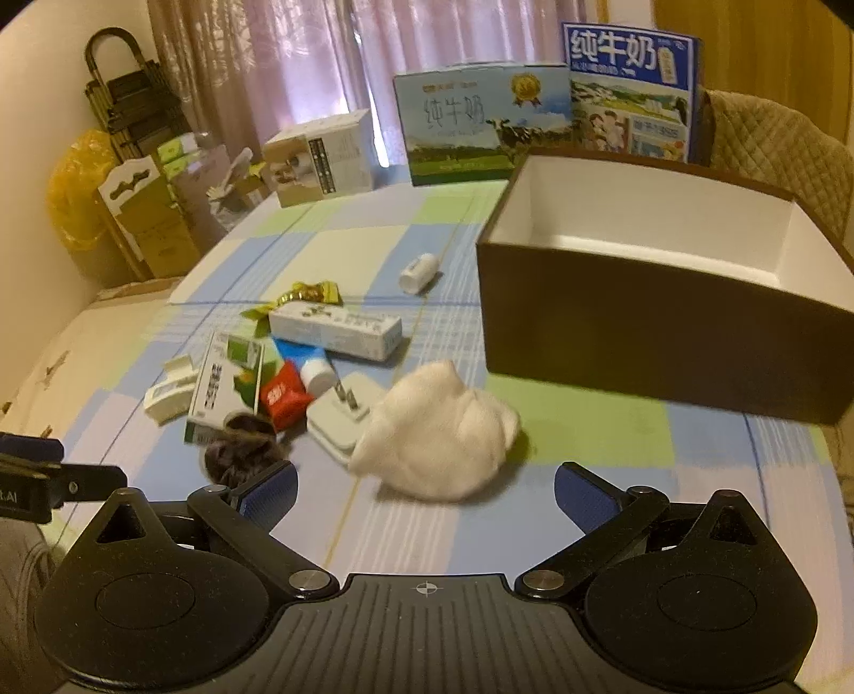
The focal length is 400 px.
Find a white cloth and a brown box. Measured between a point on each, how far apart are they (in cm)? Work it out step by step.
White cloth: pixel (437, 439), depth: about 23.0 cm
Brown box: pixel (654, 278), depth: about 20.9 cm
Difference across the image: about 16.2 cm
Depth difference = 23.0 - 20.9 = 2.1 cm
Total distance = sqrt(difference across the image^2 + depth difference^2) = sqrt(16.2^2 + 2.1^2) = 16.3 cm
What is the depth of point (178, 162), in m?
1.17
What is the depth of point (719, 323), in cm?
20.9
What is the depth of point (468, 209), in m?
0.55
